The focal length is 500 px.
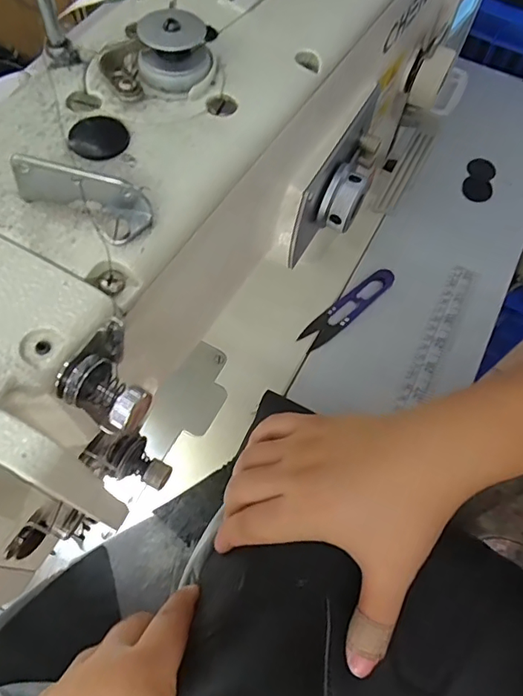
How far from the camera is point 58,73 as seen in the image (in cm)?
19.6

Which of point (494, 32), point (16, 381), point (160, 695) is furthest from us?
point (494, 32)

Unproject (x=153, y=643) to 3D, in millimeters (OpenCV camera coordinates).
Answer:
(-51, 140, 238)

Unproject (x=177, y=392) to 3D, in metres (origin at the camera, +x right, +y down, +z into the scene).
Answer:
(-0.063, 0.033, 0.377)

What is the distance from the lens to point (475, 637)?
265 millimetres

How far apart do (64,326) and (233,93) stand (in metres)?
0.12

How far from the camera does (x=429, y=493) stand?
0.25 meters

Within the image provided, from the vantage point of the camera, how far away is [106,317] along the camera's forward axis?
0.15 meters

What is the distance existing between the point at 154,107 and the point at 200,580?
10.33 inches

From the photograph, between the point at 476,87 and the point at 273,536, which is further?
the point at 476,87

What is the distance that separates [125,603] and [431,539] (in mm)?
188

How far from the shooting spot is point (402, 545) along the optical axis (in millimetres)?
251

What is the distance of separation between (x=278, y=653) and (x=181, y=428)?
165 mm

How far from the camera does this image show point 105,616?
309 mm

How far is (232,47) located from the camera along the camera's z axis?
20.7 centimetres

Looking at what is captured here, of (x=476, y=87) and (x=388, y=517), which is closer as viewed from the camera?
(x=388, y=517)

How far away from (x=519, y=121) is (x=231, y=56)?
0.49 metres

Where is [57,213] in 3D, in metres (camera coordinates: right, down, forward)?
(-0.067, -0.044, 0.166)

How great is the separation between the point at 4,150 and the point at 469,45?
0.59 m

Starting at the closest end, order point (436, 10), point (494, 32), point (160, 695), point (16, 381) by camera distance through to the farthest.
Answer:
point (16, 381) → point (160, 695) → point (436, 10) → point (494, 32)

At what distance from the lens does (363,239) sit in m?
0.47

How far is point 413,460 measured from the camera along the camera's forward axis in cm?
25.8
